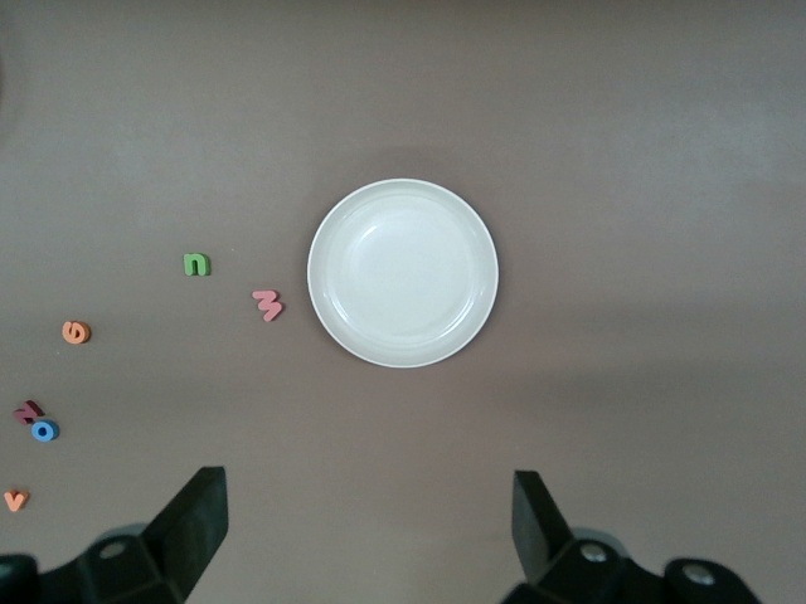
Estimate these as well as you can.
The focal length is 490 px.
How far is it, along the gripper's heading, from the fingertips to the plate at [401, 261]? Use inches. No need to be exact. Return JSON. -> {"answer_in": 15}
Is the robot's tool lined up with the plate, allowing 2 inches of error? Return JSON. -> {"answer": false}
